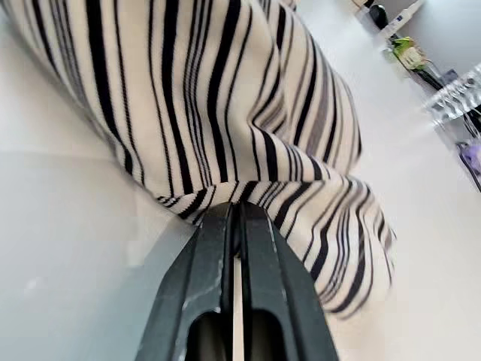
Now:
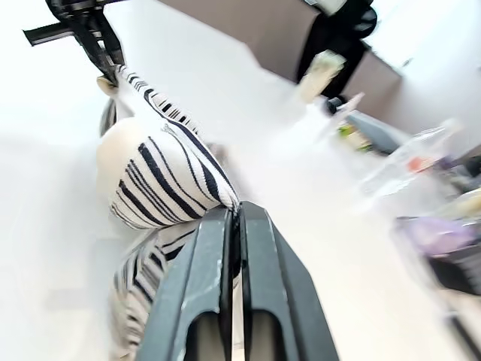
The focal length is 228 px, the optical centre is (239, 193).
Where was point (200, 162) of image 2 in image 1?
moved
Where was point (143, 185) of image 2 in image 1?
moved
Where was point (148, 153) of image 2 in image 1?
moved
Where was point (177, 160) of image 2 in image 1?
moved
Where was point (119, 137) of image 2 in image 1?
moved
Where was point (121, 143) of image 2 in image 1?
moved
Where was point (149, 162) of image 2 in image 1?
moved
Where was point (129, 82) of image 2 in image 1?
out of view
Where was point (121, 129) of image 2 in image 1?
moved
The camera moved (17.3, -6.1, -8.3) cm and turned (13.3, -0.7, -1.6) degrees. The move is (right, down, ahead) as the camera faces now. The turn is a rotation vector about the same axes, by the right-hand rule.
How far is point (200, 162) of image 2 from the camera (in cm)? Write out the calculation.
Match in image 1: it moved, so can't triangulate
Depth by eye ≈ 10.6 cm
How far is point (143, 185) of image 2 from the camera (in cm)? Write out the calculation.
Match in image 1: it moved, so can't triangulate
Depth by eye ≈ 11.5 cm
